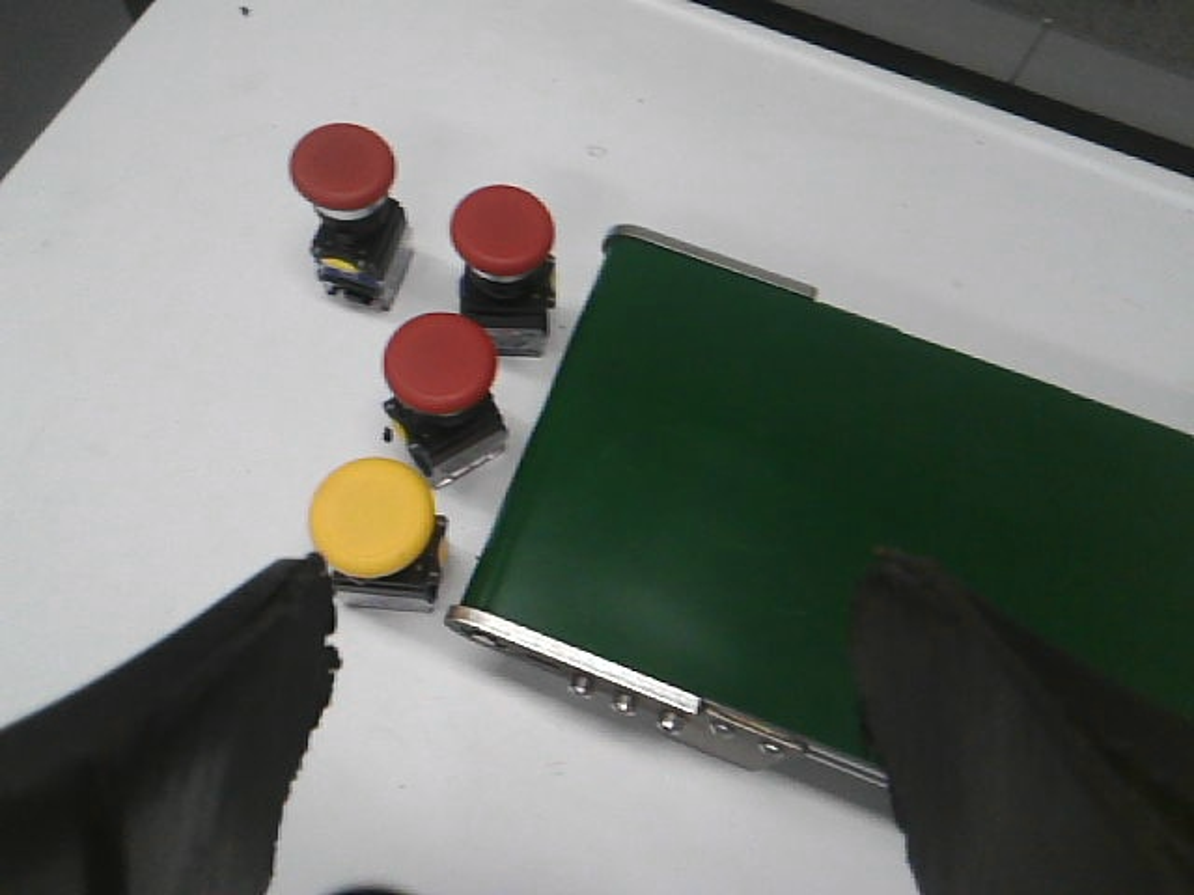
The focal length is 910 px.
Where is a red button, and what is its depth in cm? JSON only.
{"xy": [441, 358], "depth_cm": 30.5}
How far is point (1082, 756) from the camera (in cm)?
7.2
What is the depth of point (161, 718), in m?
0.07
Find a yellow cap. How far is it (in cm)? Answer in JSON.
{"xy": [370, 517], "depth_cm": 28.0}
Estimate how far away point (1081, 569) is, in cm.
30.2
